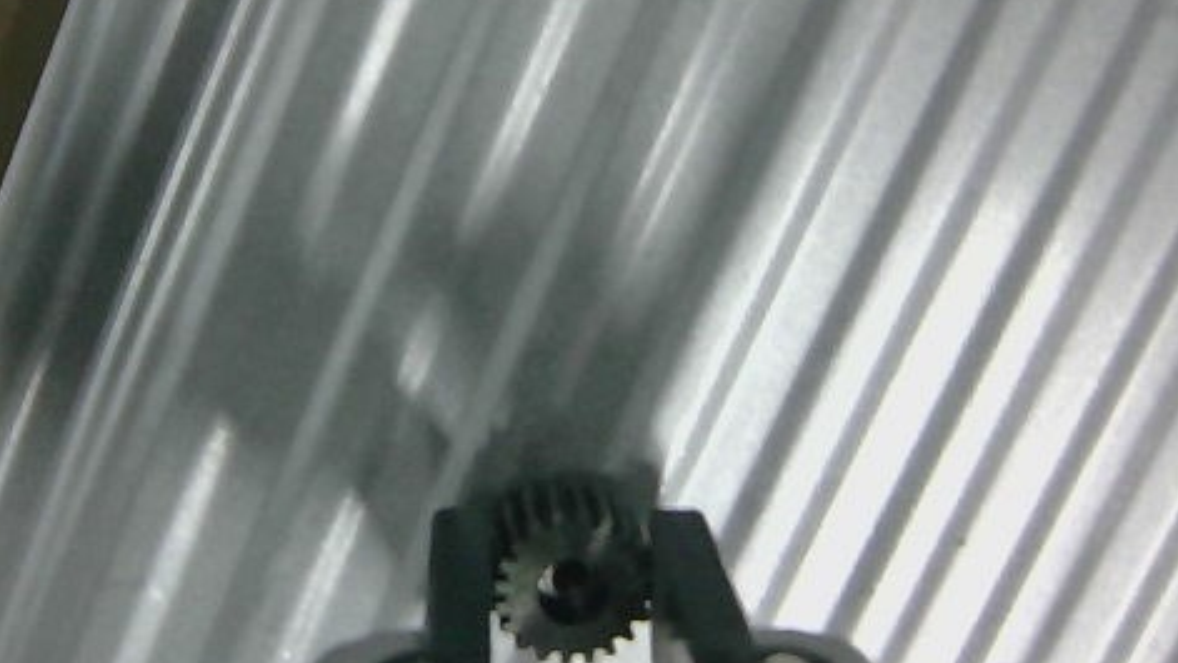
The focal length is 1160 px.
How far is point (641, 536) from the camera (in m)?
0.149
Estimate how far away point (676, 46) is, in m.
0.154
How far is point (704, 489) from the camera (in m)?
0.164
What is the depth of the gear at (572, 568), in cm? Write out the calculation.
True size ≈ 2.2 cm
Edge pixels: (572, 479), (572, 656)
Apparent size = 656 - 479 = 177 px
Distance = focal length * true size / apparent size = 1160 * 2.2 / 177 = 14.4 cm
